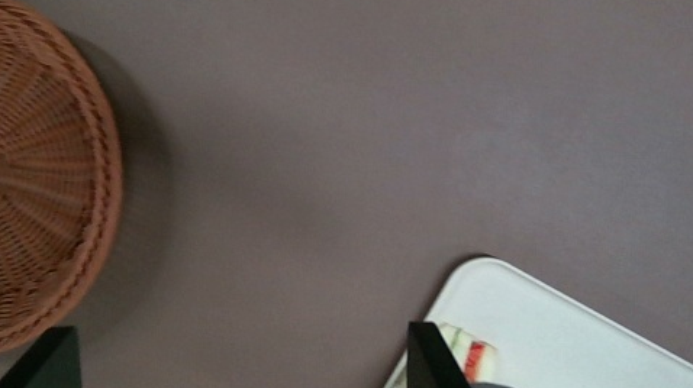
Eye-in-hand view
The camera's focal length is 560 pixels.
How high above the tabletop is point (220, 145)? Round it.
About 0 cm
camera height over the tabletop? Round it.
About 46 cm
